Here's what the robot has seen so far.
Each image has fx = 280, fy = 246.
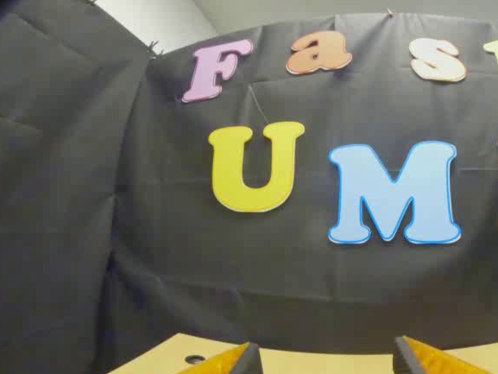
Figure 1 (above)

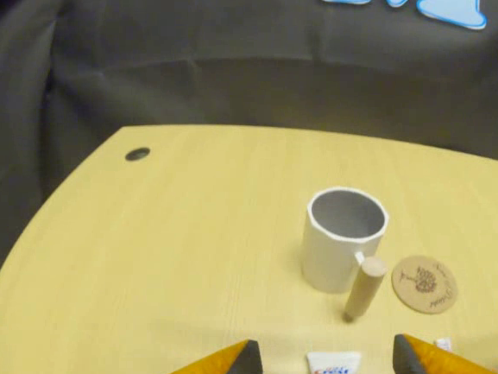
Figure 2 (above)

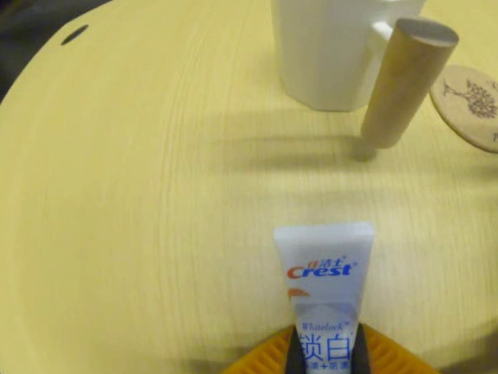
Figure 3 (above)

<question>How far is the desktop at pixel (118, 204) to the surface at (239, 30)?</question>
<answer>They're about 193 millimeters apart.</answer>
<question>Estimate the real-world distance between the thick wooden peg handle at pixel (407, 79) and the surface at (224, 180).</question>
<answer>Looks like 118 millimeters.</answer>
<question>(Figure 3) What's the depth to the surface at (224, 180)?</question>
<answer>The depth is 169 millimeters.</answer>
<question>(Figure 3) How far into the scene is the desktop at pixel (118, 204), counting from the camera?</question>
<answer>I'd say 179 millimeters.</answer>
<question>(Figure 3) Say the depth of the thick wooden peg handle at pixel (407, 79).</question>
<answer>It's 88 millimeters away.</answer>
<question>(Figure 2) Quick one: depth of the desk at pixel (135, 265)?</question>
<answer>About 327 millimeters from the camera.</answer>
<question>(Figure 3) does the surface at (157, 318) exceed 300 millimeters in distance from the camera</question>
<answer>no</answer>
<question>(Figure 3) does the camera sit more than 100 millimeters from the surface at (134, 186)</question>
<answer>yes</answer>
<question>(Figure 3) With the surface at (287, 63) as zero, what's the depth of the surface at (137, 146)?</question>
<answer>By about 36 millimeters.</answer>
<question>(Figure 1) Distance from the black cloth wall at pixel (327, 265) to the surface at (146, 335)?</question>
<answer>About 783 millimeters, straight-line.</answer>
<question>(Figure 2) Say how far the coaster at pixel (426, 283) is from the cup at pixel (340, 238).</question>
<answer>I get 164 millimeters.</answer>
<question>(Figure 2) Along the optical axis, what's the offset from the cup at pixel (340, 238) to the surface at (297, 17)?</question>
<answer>About 275 millimeters further away.</answer>
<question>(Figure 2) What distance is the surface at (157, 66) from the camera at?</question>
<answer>I'd say 639 millimeters.</answer>
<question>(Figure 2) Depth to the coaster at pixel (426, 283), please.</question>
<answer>Its depth is about 272 millimeters.</answer>
